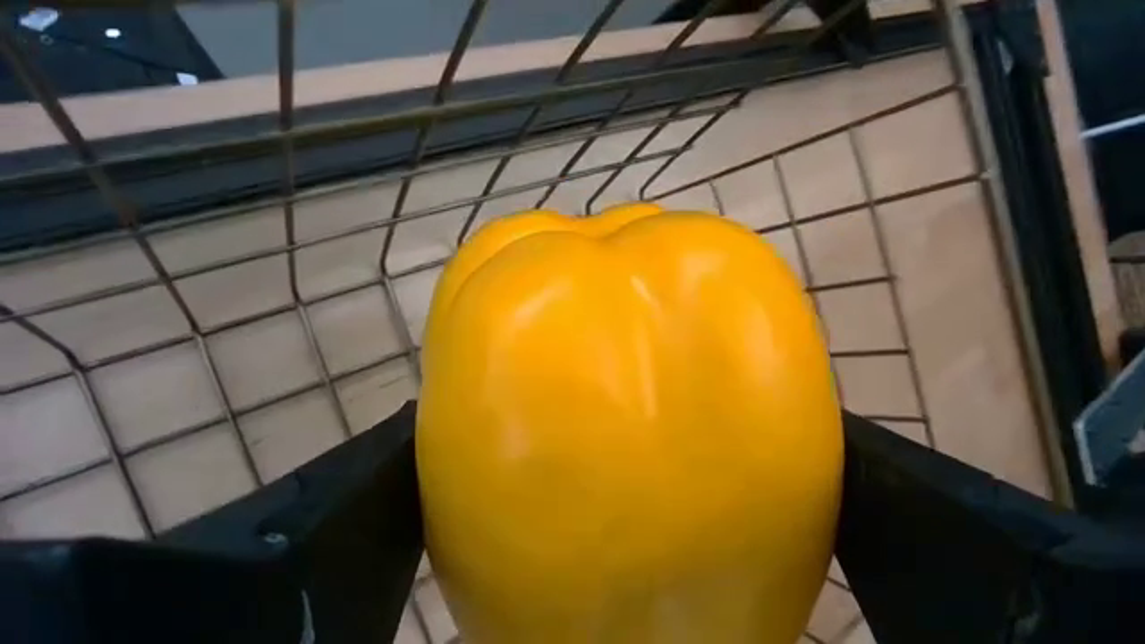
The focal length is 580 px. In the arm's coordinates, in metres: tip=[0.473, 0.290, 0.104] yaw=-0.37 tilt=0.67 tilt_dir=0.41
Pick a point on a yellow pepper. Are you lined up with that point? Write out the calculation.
Yellow pepper: pixel (625, 430)
Going straight down, the gripper lands at: (631, 429)
Gap right in the image ≈ -0.016 m
Gap up in the image ≈ 0.002 m
Image right, in the arm's axes = (cos(yaw), sin(yaw)) = (cos(-0.37), sin(-0.37)) = (0.932, -0.362)
Image up, in the arm's axes = (-sin(yaw), cos(yaw)) = (0.362, 0.932)
Move = gap right × image right + gap up × image up = -0.016 × (0.932, -0.362) + 0.002 × (0.362, 0.932) = (-0.014, 0.008) m
Goal = tip + move = (0.473, 0.290) + (-0.014, 0.008) = (0.459, 0.298) m
Distance to move = √((-0.014)² + 0.008²) = 0.016 m
Lined up (within 0.02 m)? 0.016 < 0.02, so yes
